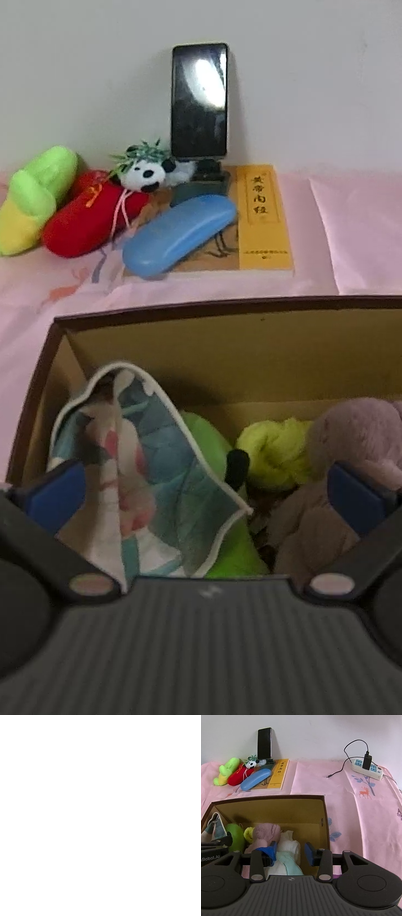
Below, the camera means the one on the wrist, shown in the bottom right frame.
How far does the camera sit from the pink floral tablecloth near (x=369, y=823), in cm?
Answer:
Looks like 32.0 centimetres.
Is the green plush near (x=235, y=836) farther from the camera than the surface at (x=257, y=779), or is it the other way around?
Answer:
the surface at (x=257, y=779)
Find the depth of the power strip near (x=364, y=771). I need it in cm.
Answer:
The camera is 46.5 centimetres from the power strip near (x=364, y=771).
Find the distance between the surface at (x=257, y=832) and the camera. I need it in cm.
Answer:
It's 21.6 centimetres away.
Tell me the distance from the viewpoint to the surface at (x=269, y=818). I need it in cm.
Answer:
It's about 31.7 centimetres away.
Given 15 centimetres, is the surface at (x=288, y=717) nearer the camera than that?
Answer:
No
